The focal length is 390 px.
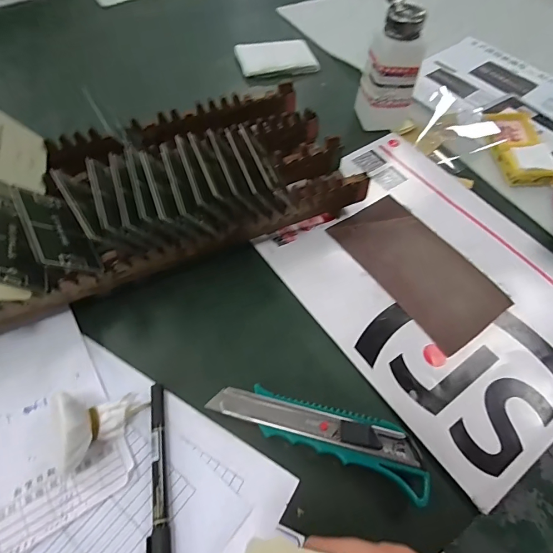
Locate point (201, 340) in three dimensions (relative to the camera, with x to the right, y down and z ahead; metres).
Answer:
(-0.064, 0.054, 0.327)

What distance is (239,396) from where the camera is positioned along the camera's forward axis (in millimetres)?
290

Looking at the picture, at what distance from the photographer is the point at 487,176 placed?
44.2cm

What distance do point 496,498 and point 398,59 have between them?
1.381 feet

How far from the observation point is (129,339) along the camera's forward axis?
326mm

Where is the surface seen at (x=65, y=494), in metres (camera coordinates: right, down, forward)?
(-0.143, 0.148, 0.262)

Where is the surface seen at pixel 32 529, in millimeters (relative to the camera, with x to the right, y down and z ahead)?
(-158, 164, 250)

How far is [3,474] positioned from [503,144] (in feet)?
1.85

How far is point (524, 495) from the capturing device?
0.90 meters

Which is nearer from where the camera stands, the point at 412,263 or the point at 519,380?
the point at 519,380

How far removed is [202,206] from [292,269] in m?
0.11

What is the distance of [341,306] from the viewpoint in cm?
34.6

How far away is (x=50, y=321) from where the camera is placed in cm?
32.6

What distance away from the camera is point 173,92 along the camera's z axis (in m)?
0.49

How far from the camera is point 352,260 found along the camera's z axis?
1.206ft

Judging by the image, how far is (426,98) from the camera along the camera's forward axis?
0.49m

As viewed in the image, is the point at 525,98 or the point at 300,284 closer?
the point at 300,284

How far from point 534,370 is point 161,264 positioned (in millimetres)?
322

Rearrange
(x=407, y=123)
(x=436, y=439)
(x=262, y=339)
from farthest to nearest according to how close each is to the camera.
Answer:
(x=407, y=123) > (x=262, y=339) > (x=436, y=439)

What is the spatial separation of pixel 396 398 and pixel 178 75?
0.49 m

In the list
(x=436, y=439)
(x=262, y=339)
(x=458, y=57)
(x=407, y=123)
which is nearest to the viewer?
(x=436, y=439)

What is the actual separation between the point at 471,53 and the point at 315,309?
1.642 ft

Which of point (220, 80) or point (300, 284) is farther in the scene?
point (220, 80)
